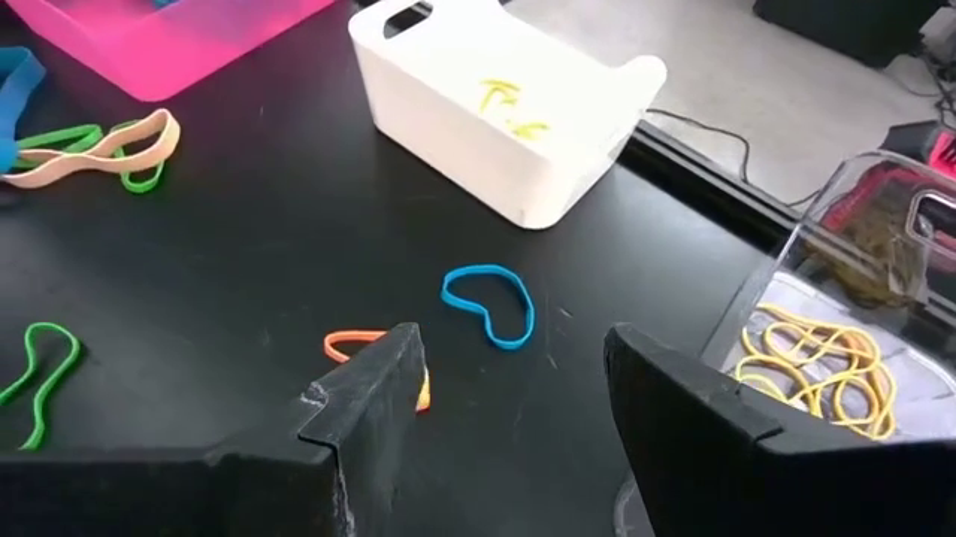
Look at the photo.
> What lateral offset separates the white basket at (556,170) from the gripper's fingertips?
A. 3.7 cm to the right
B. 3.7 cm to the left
A
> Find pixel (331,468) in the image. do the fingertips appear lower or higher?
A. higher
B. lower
A
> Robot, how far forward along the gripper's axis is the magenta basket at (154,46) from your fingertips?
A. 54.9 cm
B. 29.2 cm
B
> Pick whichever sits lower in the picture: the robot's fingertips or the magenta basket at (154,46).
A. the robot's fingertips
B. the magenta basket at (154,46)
A
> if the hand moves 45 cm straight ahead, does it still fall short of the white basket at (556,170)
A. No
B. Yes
A
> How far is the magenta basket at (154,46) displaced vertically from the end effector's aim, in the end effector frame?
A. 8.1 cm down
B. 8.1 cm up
B
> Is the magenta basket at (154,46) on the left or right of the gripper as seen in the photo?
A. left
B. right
A
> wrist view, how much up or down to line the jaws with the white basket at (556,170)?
0.7 cm up
